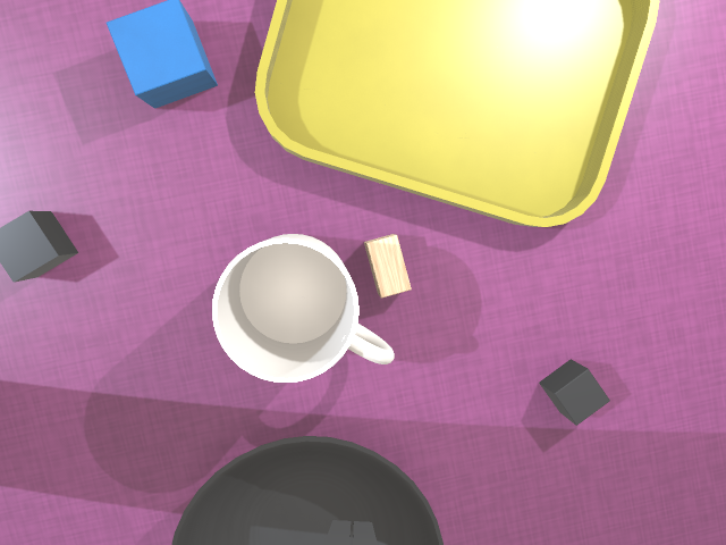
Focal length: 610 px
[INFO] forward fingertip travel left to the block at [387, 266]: 27.7 cm.
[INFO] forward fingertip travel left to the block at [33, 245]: 24.9 cm.
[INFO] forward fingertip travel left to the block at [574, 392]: 28.3 cm.
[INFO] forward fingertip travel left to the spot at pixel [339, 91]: 29.6 cm.
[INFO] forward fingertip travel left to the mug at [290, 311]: 29.5 cm.
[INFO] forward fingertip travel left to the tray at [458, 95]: 30.3 cm.
